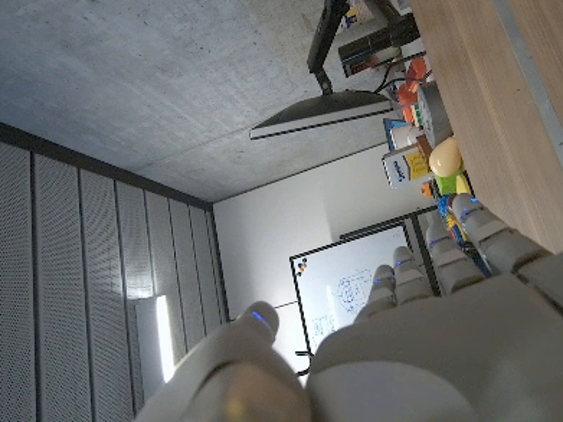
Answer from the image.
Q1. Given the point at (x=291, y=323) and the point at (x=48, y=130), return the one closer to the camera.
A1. the point at (x=48, y=130)

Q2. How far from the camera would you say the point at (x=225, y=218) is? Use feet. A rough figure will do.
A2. 9 feet

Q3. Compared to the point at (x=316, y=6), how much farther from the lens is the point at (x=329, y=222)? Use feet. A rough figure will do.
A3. 4 feet

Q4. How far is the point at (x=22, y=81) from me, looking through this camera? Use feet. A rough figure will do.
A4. 5 feet

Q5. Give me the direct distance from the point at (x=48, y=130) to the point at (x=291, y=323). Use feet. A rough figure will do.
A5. 5 feet

